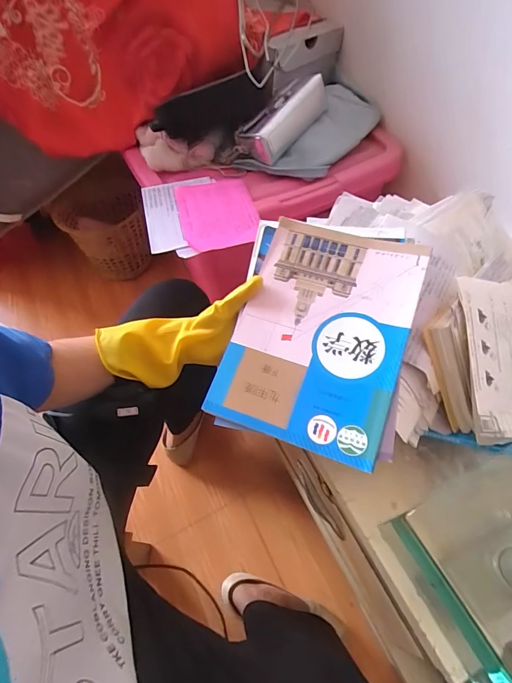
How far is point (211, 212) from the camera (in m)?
0.649
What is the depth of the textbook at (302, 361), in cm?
41.1
